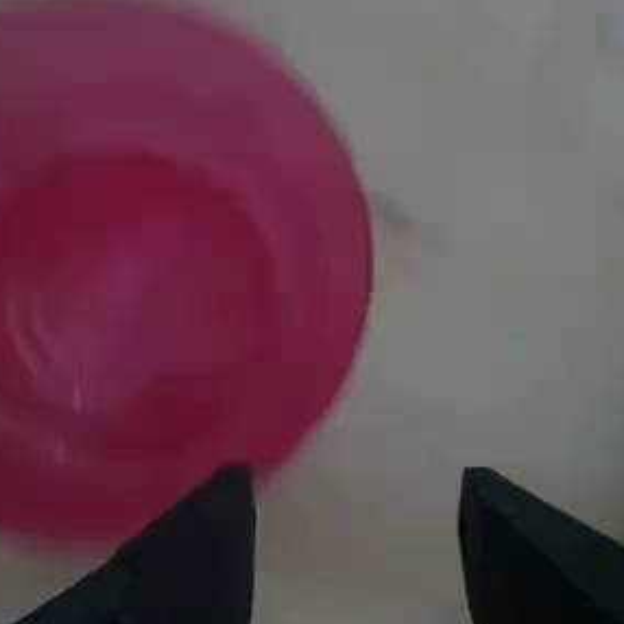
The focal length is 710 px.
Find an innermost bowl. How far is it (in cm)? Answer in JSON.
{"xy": [114, 319], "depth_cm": 18.6}
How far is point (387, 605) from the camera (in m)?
0.19
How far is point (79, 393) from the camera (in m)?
0.18
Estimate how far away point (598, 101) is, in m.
0.21
